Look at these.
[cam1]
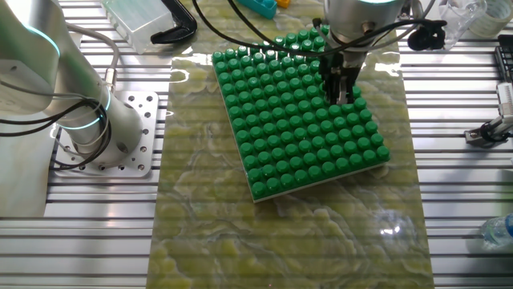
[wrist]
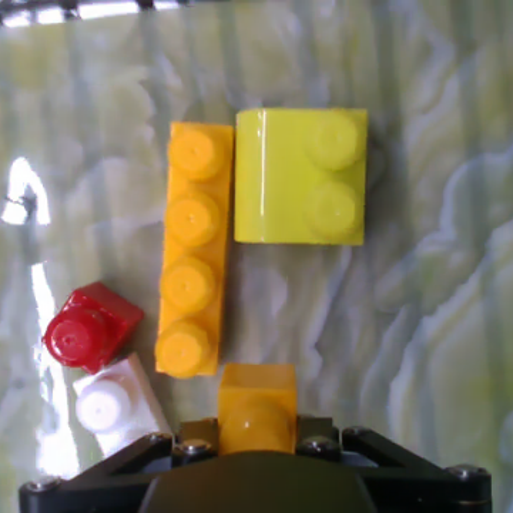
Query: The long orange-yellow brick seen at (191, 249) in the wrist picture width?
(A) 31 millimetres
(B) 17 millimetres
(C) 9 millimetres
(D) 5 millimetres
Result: (A)
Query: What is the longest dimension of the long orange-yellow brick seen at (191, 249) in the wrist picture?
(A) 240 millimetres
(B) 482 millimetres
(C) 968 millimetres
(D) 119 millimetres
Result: (D)
